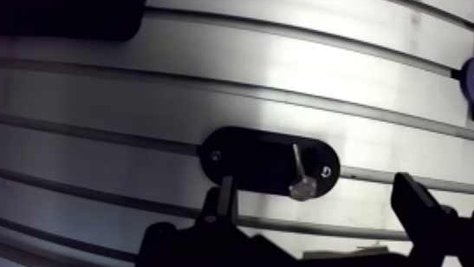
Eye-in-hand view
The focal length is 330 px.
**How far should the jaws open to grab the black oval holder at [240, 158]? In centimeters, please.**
roughly 4.4 centimeters

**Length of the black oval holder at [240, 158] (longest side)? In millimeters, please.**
roughly 108 millimeters

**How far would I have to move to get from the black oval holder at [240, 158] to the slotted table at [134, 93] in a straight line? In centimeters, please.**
roughly 9.5 centimeters

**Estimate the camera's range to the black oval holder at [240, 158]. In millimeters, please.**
roughly 236 millimeters

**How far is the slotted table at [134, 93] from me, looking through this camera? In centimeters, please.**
roughly 23.8 centimeters

